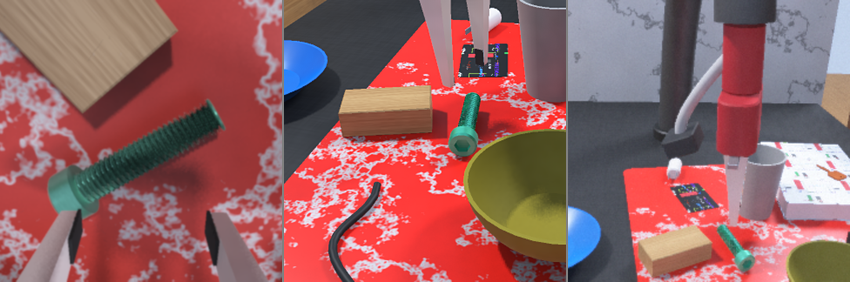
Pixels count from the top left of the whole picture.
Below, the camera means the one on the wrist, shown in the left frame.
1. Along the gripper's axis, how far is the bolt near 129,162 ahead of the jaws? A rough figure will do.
4 cm
